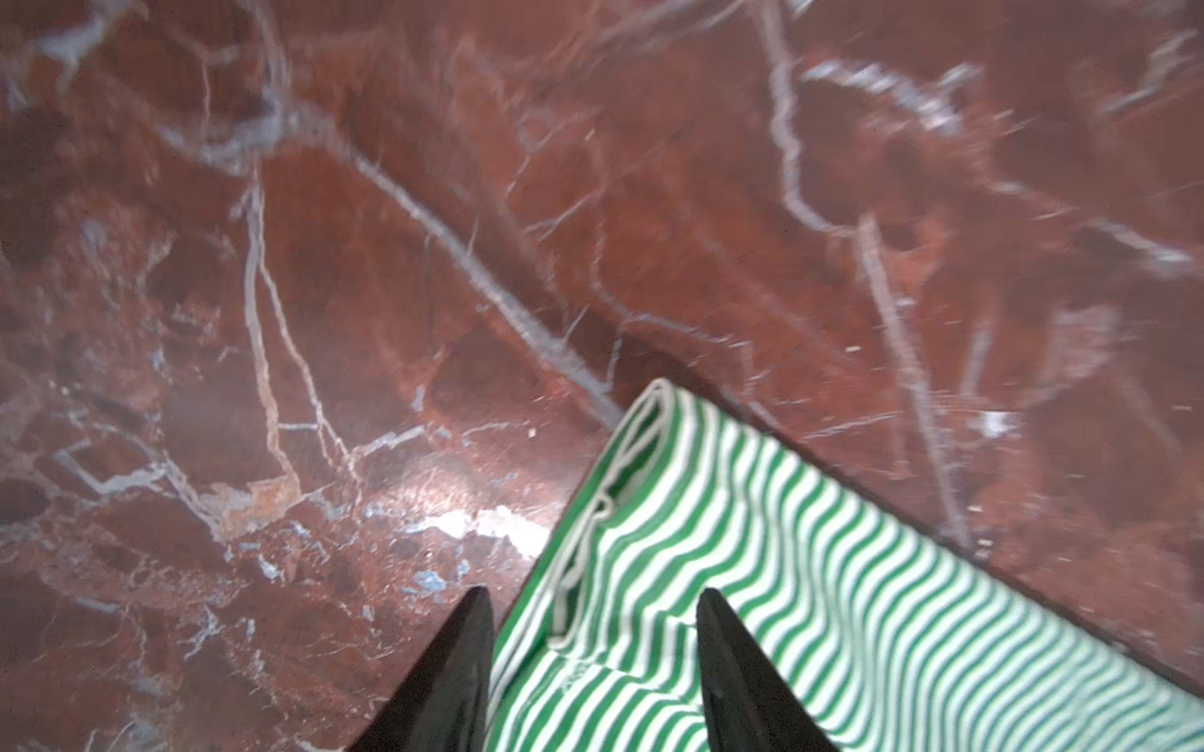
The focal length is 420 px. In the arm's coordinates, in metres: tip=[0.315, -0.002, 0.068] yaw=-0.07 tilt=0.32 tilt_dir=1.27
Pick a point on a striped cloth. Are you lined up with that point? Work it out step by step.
Striped cloth: pixel (922, 659)
Spot straight below the gripper: (583, 502)
Error right in the picture ≈ 0.139 m
Error up in the picture ≈ -0.069 m
Picture right, in the arm's axes = (cos(yaw), sin(yaw)) = (cos(-0.07), sin(-0.07)) = (0.998, -0.070)
Picture up, in the arm's axes = (-sin(yaw), cos(yaw)) = (0.070, 0.998)
Move = error right · picture right + error up · picture up = 0.139 · (0.998, -0.070) + (-0.069) · (0.070, 0.998) = (0.134, -0.079) m
Target = tip + move = (0.315, -0.002) + (0.134, -0.079) = (0.449, -0.081) m
Distance to move = √(0.134² + (-0.079)²) = 0.156 m
Lined up (within 0.02 m)? 0.156 ≥ 0.02, so no
